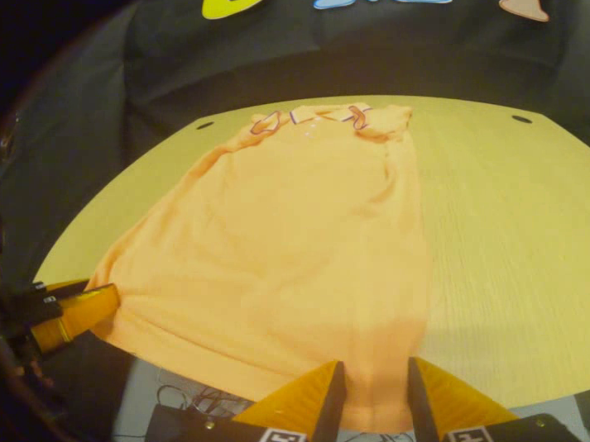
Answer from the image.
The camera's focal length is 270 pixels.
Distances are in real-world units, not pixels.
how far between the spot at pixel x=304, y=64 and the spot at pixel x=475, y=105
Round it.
0.48 m

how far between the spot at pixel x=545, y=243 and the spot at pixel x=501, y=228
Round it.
0.05 m

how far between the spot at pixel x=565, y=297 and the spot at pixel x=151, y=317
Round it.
0.33 m

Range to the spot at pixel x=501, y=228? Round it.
0.18 m

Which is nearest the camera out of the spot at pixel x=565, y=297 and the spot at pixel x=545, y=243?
the spot at pixel x=565, y=297

